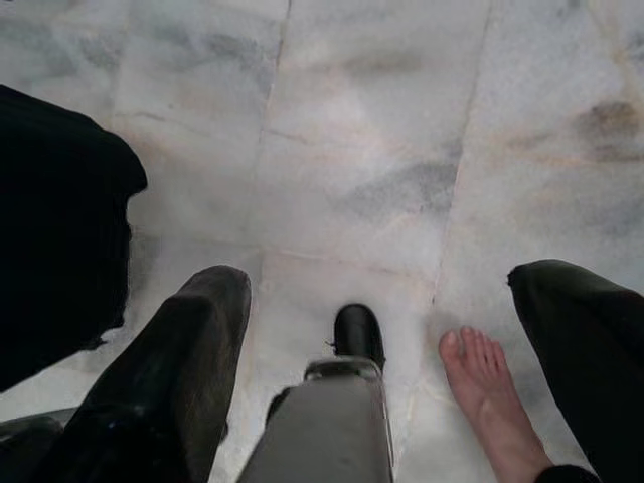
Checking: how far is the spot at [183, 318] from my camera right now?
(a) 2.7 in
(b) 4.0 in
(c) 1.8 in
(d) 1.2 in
a
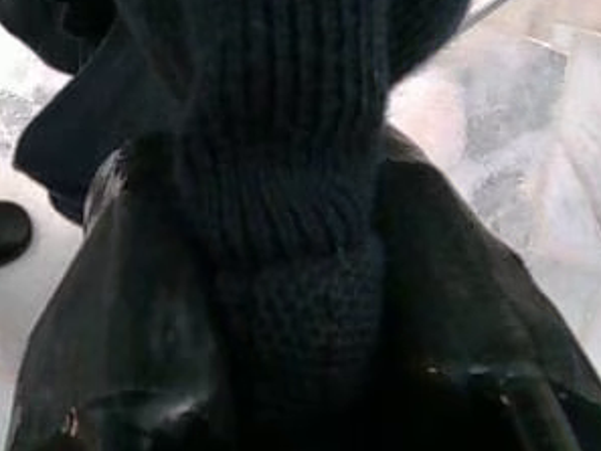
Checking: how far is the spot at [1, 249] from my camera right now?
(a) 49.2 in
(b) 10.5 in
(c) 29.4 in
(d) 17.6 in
c
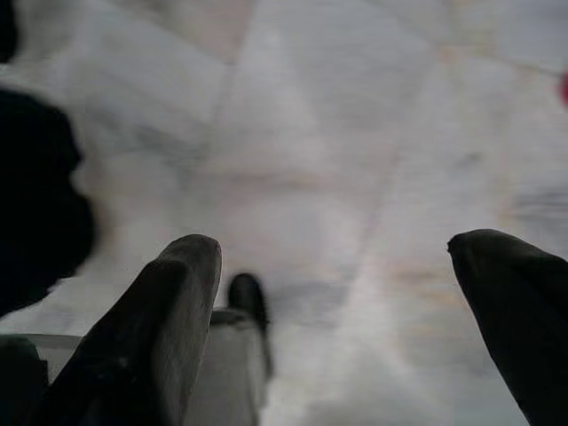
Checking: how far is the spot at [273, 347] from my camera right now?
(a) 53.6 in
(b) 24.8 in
b
